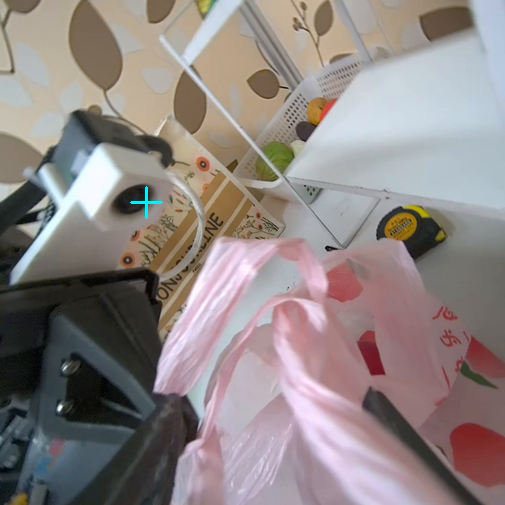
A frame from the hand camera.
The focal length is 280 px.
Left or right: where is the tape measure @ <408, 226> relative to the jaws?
The tape measure @ <408, 226> is positioned to the gripper's right.

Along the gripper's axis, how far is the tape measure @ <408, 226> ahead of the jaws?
The approach depth from the fingertips to the tape measure @ <408, 226> is about 0.274 meters.

